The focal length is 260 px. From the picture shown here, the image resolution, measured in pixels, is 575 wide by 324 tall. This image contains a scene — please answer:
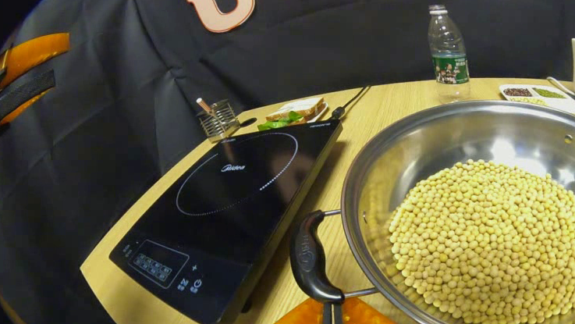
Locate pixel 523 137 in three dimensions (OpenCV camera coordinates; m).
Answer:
(0.260, -0.041, 0.187)

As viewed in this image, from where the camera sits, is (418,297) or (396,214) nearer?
(418,297)

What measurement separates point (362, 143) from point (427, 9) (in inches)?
19.98

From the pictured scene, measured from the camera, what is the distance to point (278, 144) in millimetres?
356

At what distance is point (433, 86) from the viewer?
1.674 ft

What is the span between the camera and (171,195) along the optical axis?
0.346 meters

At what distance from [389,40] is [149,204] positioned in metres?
0.754

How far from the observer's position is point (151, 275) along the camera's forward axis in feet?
0.691

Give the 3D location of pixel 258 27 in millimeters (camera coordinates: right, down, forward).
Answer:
(-112, -491, 699)

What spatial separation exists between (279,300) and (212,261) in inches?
2.87

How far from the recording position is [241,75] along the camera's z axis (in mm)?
834

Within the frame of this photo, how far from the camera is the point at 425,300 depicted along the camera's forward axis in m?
0.130

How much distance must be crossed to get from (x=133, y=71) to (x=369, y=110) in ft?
3.039

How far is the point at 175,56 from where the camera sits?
83.1 centimetres

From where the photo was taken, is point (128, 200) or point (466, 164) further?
point (128, 200)

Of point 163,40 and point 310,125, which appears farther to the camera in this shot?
point 163,40

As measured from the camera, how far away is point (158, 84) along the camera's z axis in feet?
2.931

